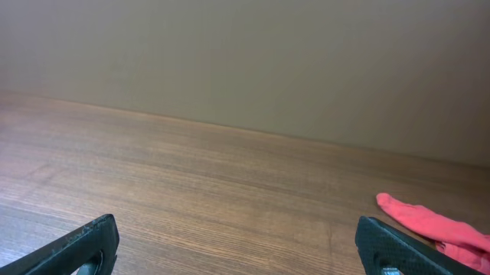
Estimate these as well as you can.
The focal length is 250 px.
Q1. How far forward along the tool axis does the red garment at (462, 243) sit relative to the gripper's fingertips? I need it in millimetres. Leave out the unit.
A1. 166

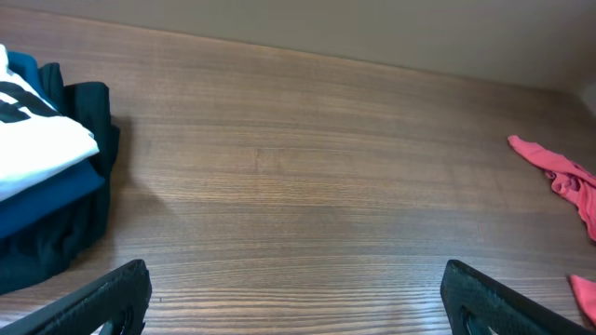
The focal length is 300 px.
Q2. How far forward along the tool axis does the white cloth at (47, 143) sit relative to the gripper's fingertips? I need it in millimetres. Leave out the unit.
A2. 189

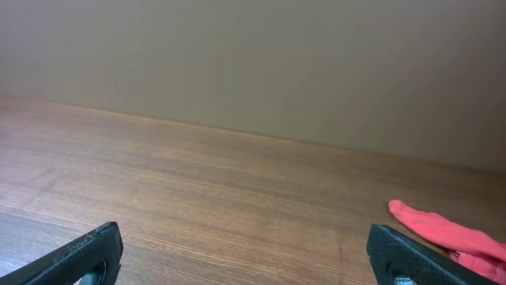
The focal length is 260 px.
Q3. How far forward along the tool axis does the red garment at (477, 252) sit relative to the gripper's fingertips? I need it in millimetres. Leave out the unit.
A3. 166

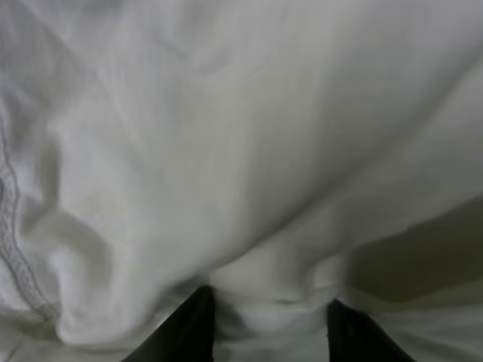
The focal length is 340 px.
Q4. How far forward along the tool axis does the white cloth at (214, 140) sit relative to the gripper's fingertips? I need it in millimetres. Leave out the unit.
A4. 15

